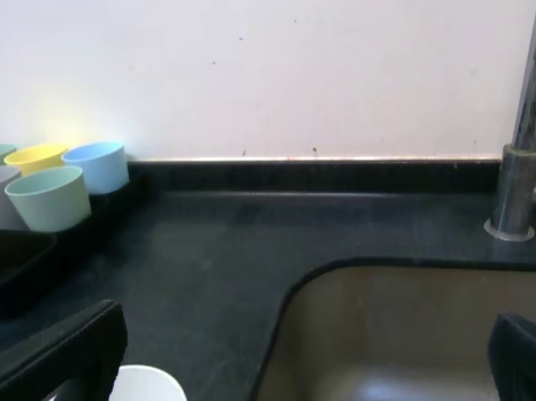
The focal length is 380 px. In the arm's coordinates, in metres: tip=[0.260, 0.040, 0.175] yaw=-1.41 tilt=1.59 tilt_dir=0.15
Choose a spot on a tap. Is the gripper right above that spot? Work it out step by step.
Tap: pixel (526, 137)
Going straight down, the gripper lands: below the picture
Error right in the picture: about 0.191 m
Error up in the picture: about 0.263 m
Picture right, in the arm's axes = (cos(yaw), sin(yaw)) = (cos(-1.41), sin(-1.41)) = (0.160, -0.987)
Picture up, in the arm's axes = (-sin(yaw), cos(yaw)) = (0.987, 0.160)
Move = error right * picture right + error up * picture up = 0.191 * (0.160, -0.987) + 0.263 * (0.987, 0.160) = (0.290, -0.146) m
Goal = tip + move = (0.260, 0.040) + (0.290, -0.146) = (0.550, -0.106) m
Length of the move = sqrt(0.290^2 + (-0.146)^2) = 0.325 m
Lined up (within 0.02 m)? 0.325 >= 0.02, so no
